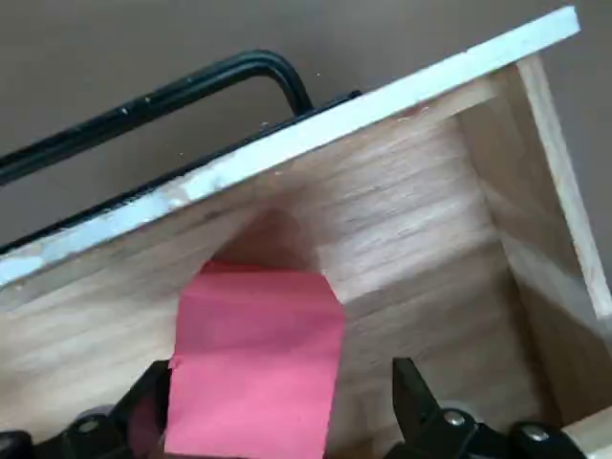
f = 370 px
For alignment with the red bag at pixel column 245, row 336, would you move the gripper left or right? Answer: Left
